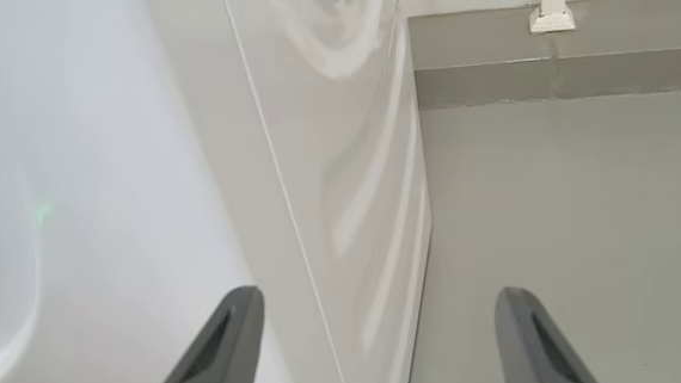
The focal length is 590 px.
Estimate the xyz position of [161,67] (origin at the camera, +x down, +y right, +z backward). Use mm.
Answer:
(-39, -57, -193)

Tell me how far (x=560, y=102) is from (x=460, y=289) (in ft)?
1.62

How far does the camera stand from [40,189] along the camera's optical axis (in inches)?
9.12

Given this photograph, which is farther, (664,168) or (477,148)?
(477,148)

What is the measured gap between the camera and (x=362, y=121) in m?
0.43

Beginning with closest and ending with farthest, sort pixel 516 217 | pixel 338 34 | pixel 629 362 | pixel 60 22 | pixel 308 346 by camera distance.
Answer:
pixel 60 22
pixel 308 346
pixel 338 34
pixel 629 362
pixel 516 217

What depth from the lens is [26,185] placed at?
23.5 cm

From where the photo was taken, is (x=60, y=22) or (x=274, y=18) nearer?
(x=60, y=22)

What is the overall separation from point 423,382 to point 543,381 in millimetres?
540

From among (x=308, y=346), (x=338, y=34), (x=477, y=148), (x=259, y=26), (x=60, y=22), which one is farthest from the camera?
(x=477, y=148)

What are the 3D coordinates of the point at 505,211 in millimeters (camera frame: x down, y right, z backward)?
(29, 228, -806)

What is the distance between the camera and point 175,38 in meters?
0.20

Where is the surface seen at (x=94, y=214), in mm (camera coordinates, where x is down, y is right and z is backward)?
(9, -97, -233)

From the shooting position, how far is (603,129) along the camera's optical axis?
3.080ft

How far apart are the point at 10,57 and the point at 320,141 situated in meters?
0.17

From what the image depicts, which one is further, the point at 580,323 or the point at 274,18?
the point at 580,323

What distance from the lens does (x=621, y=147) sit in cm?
88.9

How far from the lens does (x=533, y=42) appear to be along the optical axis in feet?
3.50

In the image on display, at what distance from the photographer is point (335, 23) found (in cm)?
37.5

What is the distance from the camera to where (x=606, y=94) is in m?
1.02

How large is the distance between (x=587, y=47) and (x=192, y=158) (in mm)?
962

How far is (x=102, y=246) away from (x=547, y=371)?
206mm

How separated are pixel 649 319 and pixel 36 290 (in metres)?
0.59
